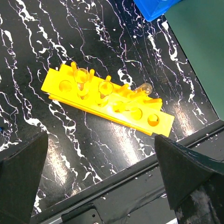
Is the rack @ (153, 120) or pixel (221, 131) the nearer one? the rack @ (153, 120)
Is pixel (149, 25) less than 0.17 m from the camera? nope
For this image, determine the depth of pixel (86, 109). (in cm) 37.5 cm
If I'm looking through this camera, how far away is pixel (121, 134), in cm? 39.7 cm
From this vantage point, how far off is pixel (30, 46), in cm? 37.8 cm
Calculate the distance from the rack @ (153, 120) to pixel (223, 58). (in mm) 273 mm
